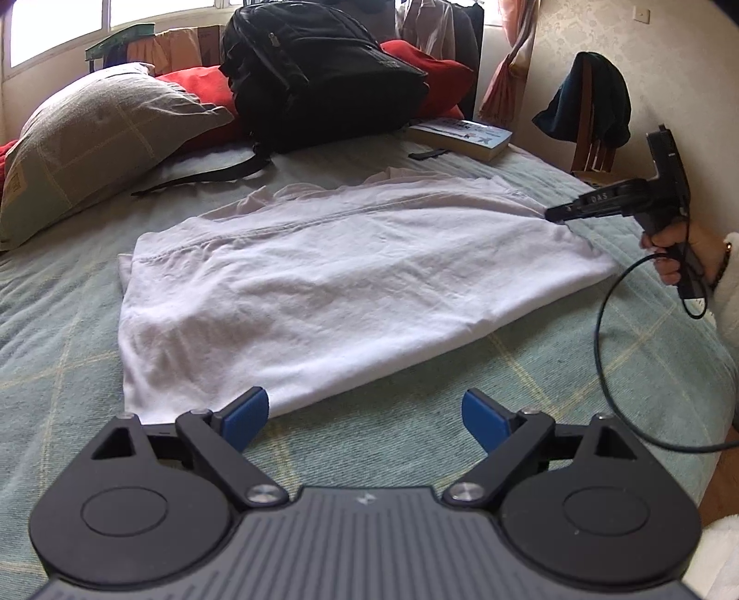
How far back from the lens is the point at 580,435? approx. 8.1 centimeters
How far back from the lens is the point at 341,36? approx. 47.8 centimeters
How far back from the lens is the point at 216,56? approx. 121.6 centimeters
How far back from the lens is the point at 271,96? approx. 43.8 centimeters
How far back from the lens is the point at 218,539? approx. 4.5 centimeters
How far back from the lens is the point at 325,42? approx. 44.9 centimeters
